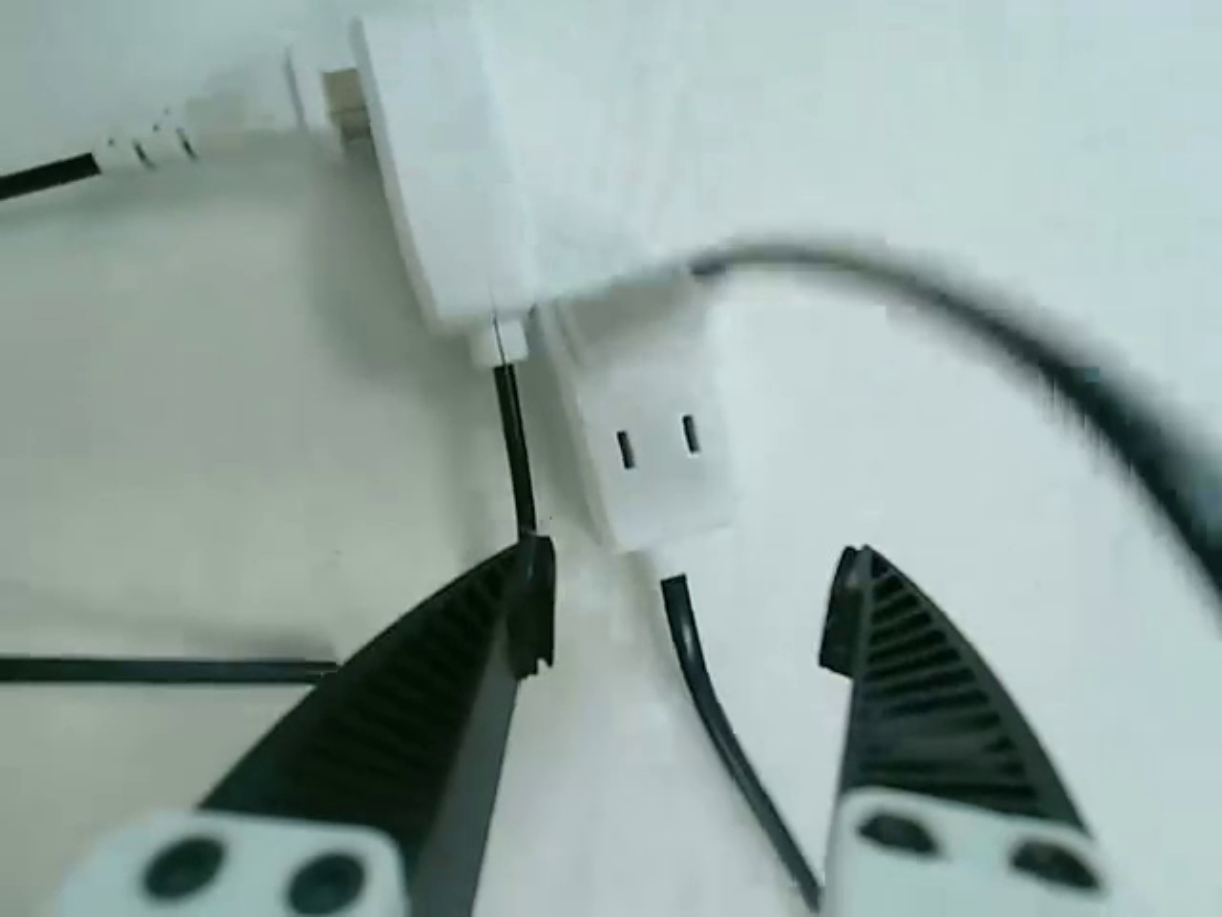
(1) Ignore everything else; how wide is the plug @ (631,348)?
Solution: Looks like 3.0 centimetres.
